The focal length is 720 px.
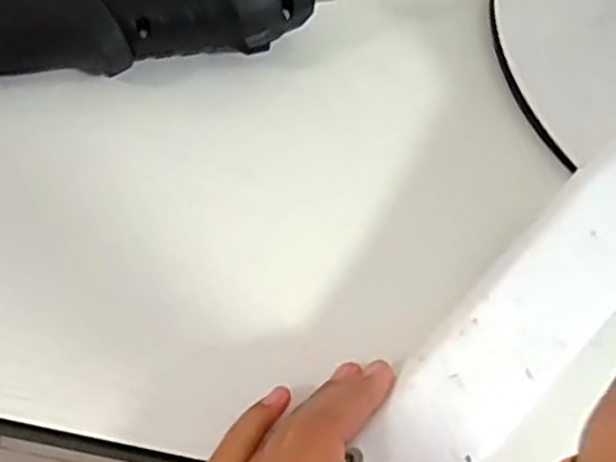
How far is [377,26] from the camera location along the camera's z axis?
369 millimetres

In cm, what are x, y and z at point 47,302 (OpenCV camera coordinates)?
(-10.1, 2.8, 27.1)

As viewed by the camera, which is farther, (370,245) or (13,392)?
(370,245)

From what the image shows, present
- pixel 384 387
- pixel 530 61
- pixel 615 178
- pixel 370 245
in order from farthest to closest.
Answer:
pixel 530 61
pixel 370 245
pixel 615 178
pixel 384 387

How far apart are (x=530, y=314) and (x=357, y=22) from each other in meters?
0.18

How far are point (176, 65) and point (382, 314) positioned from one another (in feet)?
0.48

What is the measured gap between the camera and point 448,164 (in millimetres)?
333

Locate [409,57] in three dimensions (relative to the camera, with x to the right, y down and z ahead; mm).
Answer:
(47, -81, 361)

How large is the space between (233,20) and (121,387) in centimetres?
16.0

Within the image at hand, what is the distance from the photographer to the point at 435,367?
0.814 ft

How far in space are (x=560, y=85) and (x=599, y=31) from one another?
2.7 centimetres

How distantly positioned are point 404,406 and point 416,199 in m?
0.11

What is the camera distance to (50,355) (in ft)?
0.86

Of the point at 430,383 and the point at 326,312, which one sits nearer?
the point at 430,383

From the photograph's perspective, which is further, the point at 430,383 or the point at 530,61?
the point at 530,61

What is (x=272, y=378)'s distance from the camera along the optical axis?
0.917 feet

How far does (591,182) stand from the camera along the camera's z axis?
28.1 cm

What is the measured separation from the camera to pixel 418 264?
30.8 centimetres

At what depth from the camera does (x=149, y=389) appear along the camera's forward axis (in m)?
0.27

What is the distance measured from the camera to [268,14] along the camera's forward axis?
319 millimetres

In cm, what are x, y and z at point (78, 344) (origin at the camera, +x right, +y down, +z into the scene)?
(-8.8, 4.4, 26.8)

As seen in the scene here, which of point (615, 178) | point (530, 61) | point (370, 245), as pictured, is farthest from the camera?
point (530, 61)

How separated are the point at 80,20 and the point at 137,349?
14.0 cm
